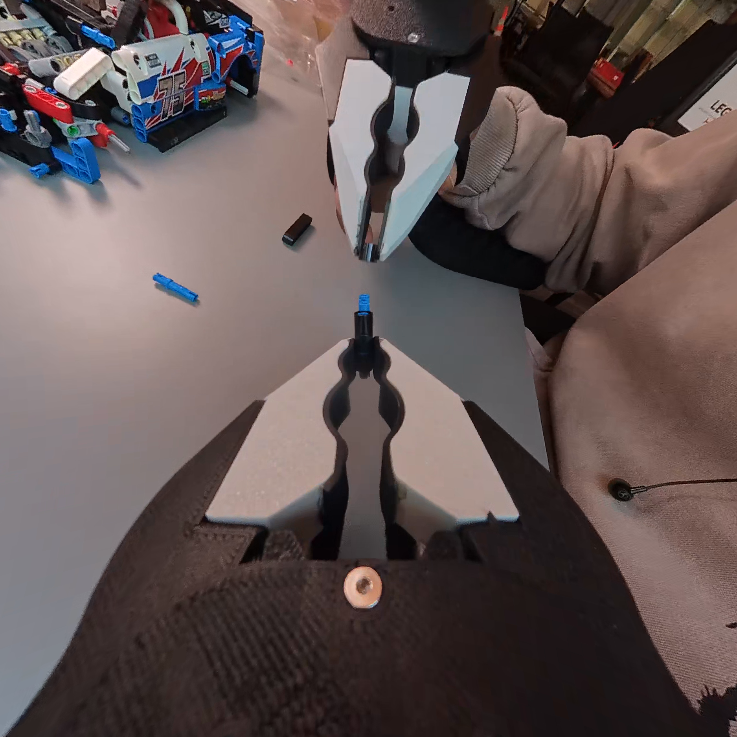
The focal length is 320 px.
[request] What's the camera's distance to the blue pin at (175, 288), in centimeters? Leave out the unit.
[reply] 17.7
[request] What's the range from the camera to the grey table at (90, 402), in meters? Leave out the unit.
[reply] 0.137
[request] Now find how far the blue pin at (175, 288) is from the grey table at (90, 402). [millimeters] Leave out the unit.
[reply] 73
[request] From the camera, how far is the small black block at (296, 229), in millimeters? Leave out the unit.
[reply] 242
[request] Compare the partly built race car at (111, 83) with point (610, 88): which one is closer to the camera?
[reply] partly built race car at (111, 83)
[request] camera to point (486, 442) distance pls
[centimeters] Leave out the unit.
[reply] 8.2
